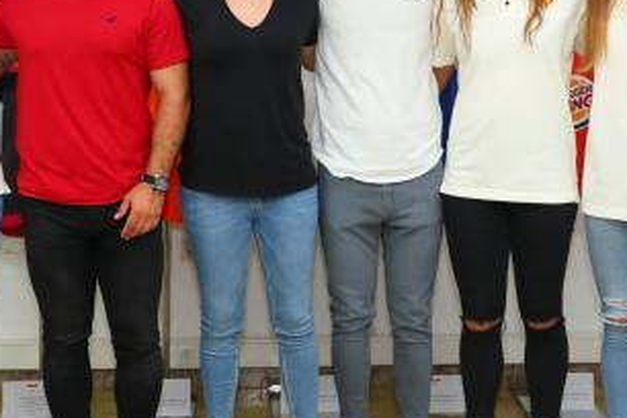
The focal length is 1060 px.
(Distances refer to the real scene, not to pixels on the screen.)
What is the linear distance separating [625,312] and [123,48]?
129 cm

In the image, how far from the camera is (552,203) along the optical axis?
242 centimetres

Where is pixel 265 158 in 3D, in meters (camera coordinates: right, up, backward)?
(-0.11, 0.12, -2.43)

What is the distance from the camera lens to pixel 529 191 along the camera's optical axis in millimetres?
2410

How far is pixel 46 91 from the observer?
2341 millimetres

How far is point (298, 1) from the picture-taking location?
2.42m

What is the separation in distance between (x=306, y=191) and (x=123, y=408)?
69cm

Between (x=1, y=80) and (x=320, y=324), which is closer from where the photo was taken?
(x=1, y=80)

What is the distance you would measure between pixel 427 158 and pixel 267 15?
0.50m

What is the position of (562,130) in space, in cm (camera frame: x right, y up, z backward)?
(57, 18, -241)

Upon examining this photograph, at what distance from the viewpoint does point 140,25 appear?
7.65ft

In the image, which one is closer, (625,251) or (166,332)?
(625,251)

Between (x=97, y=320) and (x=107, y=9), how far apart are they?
153 cm

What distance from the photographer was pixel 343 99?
2471mm

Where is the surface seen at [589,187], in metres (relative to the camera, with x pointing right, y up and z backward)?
(0.62, 0.05, -2.41)

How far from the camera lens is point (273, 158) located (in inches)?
95.8

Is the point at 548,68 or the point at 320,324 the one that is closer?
the point at 548,68

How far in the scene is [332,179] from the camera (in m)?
2.52

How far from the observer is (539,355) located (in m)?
2.62

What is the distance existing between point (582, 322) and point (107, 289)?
1.80 m

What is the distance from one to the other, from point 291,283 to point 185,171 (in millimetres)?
379
